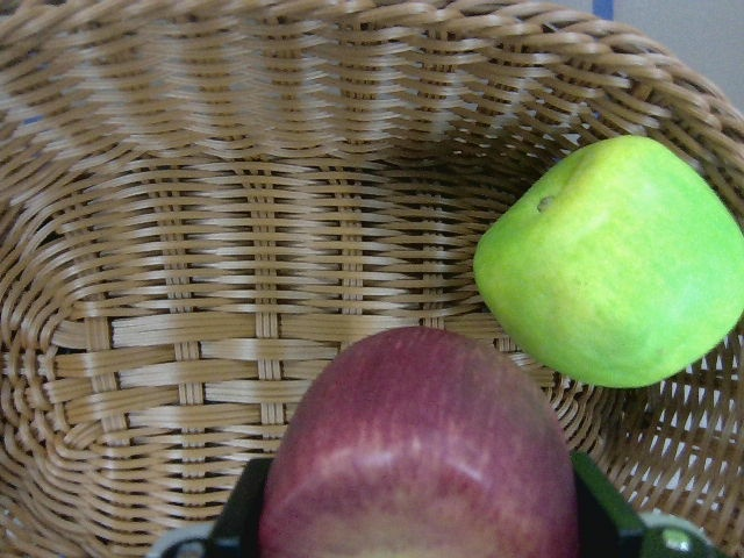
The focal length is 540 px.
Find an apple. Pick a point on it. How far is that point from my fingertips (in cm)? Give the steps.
Where the fingertips would meet: pixel (414, 473), depth ≈ 16.0 cm
Apple: pixel (422, 448), depth ≈ 11.3 cm
Forward = object depth - fingertip depth = 11.3 - 16.0 = -4.7 cm
Right of the fingertips ≈ -0.2 cm
Down from the fingertips ≈ -2.2 cm
Distance = √(forward² + right² + down²) = √((-4.7)² + (-0.2)² + (-2.2)²) = 5.2 cm
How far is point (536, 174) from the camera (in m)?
0.23
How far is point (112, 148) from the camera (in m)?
0.20
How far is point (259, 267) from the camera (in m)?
0.21
